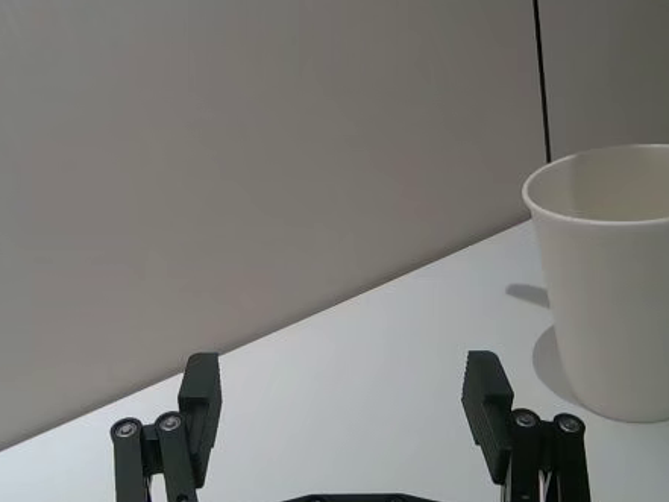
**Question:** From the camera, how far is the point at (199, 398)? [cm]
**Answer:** 15.5 cm.

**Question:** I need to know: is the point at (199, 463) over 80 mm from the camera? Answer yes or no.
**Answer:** Yes.

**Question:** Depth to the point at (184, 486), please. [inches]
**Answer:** 5.3 in.

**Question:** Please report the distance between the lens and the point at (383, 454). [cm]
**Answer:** 30.6 cm.

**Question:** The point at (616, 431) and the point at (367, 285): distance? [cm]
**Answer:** 21.4 cm.

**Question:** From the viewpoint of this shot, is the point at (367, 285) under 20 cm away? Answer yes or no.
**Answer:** No.

